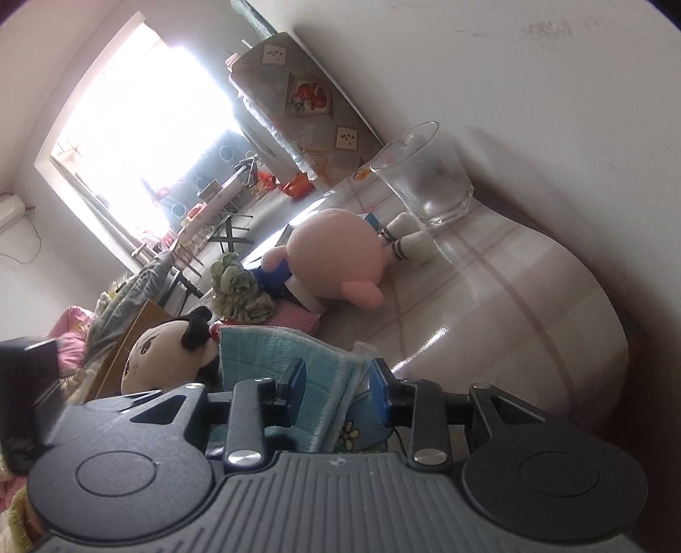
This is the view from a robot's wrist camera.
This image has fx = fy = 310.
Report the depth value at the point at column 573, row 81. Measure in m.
0.080 metres.
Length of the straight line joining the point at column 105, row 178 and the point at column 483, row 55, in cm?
433.7 centimetres.
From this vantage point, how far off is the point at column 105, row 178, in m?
3.002 metres.
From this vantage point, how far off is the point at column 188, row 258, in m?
3.133 metres.
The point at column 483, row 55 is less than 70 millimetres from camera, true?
No.
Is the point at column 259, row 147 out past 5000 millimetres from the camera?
No.
